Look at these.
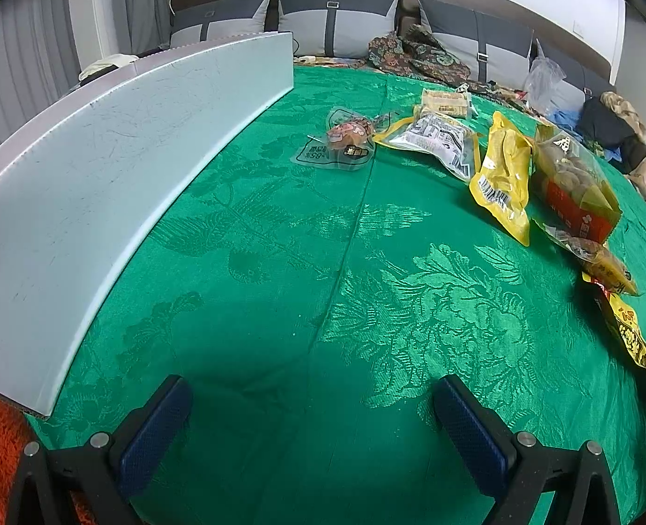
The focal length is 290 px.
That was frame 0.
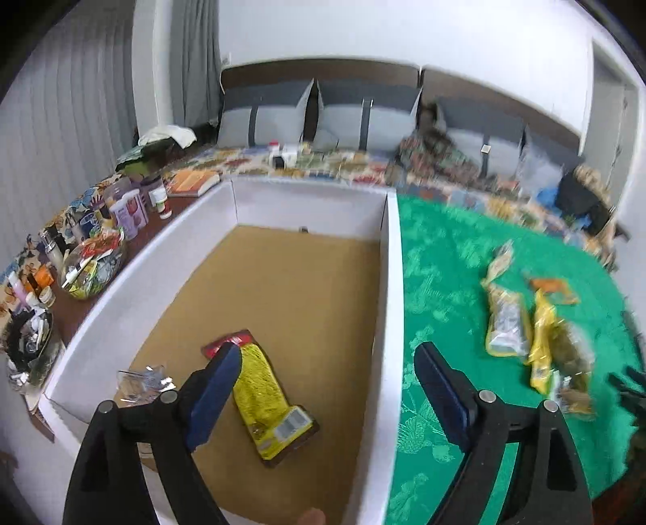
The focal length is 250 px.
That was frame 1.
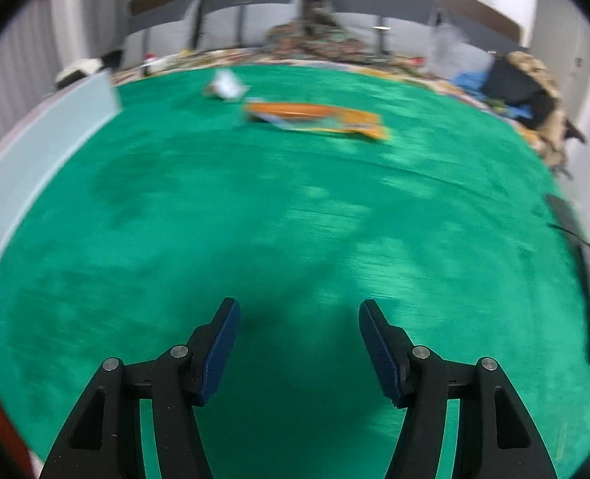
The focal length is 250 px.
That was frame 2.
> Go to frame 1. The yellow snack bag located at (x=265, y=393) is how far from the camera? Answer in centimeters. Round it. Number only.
23
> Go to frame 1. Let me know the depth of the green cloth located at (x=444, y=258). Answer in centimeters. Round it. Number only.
42
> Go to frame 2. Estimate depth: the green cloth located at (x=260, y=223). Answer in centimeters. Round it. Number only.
17
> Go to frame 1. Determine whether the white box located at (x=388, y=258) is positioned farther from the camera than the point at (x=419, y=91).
No
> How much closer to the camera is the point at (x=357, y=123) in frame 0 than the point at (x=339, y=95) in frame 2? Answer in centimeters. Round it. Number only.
9
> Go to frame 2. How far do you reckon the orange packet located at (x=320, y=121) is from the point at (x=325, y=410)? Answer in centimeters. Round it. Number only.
26
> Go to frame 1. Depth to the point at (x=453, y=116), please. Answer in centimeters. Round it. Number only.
101
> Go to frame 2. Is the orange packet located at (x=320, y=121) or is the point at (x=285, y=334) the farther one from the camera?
orange packet located at (x=320, y=121)
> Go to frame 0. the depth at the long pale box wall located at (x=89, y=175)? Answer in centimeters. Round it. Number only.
11
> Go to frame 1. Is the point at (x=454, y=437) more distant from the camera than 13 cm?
No
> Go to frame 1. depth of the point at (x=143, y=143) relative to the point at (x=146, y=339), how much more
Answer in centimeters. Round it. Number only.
72
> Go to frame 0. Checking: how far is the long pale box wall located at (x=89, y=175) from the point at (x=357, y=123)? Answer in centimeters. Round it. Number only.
21
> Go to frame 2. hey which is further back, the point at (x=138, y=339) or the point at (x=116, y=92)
point at (x=116, y=92)
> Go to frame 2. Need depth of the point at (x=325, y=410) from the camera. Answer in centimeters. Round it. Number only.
10
